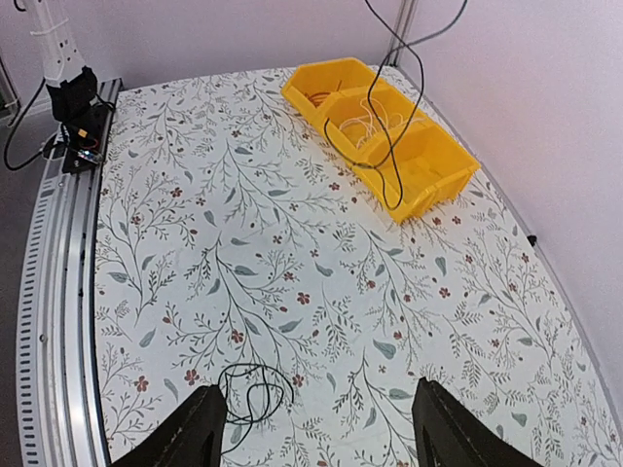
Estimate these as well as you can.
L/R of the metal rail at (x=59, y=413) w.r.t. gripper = Left.
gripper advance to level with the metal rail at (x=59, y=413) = 4 inches.
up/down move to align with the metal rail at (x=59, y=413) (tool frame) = 9 inches down.
